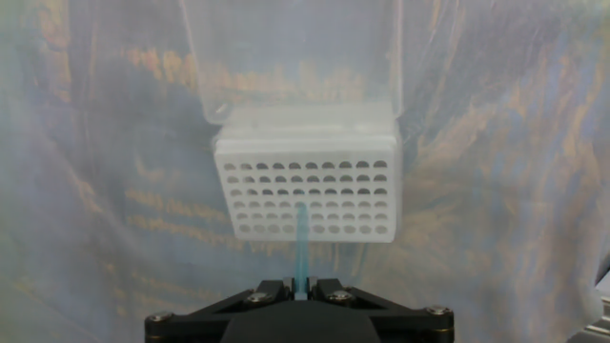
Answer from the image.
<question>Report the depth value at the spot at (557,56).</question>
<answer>262 mm</answer>
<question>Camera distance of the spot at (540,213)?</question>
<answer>329 mm</answer>
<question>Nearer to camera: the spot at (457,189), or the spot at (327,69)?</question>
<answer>the spot at (327,69)</answer>
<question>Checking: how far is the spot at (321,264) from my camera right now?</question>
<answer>394 mm</answer>
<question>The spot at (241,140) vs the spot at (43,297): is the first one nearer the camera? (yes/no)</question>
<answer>yes</answer>
